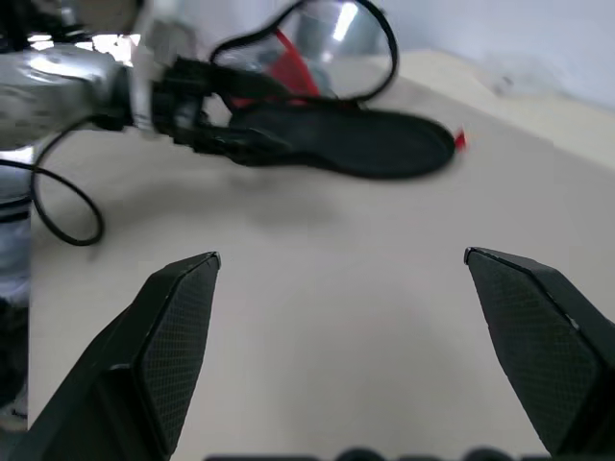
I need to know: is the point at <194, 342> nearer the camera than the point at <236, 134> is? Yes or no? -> Yes.
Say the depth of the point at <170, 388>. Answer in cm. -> About 7.0 cm.
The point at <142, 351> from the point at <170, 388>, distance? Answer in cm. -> About 1.3 cm.
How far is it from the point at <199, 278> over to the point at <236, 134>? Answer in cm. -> About 22.7 cm.
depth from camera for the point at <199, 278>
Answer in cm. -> About 8.8 cm.
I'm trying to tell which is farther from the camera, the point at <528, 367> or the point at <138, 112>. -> The point at <138, 112>.
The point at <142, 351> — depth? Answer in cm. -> About 6.1 cm.
